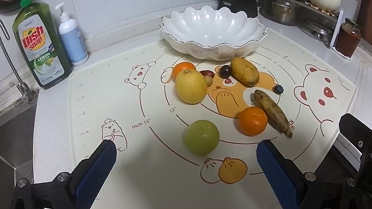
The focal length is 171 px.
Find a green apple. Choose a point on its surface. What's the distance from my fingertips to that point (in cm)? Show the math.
Where the fingertips would meet: pixel (186, 136), depth ≈ 13.1 cm
Green apple: pixel (201, 137), depth ≈ 21.6 cm
Ahead = object depth − fingertip depth = 21.6 − 13.1 = 8.5 cm
Right of the fingertips ≈ 2.0 cm
Down from the fingertips ≈ 2.4 cm
Total distance = √(ahead² + right² + down²) = √(8.5² + 2.0² + 2.4²) = 9.1 cm
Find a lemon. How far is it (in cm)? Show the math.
Location: (190, 86)
Edges: (175, 77), (206, 94)
Apparent size = √((206 − 175)² + (94 − 77)²) = 35 px
Real size ≈ 5.8 cm
Depth = focal length × real size ÷ apparent size = 171 × 5.8 ÷ 35 = 28.3 cm
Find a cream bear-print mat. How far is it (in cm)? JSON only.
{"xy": [161, 195], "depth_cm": 19.2}
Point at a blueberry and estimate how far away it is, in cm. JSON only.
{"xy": [278, 89], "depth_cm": 30.9}
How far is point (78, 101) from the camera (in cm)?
31.8
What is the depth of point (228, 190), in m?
0.194
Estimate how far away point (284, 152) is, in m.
0.224
